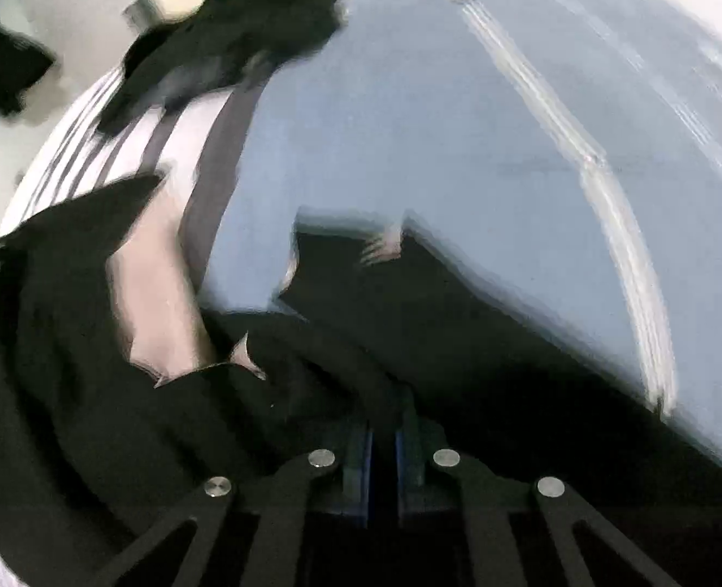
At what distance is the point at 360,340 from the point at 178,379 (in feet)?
0.329

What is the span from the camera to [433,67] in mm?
216

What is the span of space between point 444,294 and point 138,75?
1.455 ft

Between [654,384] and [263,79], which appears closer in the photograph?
[654,384]

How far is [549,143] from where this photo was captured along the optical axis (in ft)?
0.523

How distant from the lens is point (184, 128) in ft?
0.816

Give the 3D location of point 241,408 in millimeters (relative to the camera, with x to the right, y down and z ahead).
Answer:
(-55, 52, 140)

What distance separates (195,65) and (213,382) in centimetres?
31.0

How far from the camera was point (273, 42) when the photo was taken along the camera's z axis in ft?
0.843

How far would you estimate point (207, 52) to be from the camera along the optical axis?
0.793 ft

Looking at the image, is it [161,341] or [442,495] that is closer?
[442,495]

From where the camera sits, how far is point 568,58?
20.1 cm

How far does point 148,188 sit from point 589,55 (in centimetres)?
41.2

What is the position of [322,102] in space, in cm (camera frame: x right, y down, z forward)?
(-3.0, -13.9, 21.5)

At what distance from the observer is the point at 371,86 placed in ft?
0.707

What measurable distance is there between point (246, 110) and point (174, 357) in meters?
0.197

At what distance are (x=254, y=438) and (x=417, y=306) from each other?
9.2 cm

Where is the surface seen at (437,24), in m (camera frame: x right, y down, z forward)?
(0.073, -0.279, 0.257)

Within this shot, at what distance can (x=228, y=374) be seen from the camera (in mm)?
147

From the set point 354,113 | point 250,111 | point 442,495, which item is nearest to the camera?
point 442,495

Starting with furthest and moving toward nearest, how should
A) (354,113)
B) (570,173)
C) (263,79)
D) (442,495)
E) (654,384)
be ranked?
(263,79) → (354,113) → (570,173) → (654,384) → (442,495)

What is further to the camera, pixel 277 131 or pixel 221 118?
pixel 221 118

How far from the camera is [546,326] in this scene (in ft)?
0.399
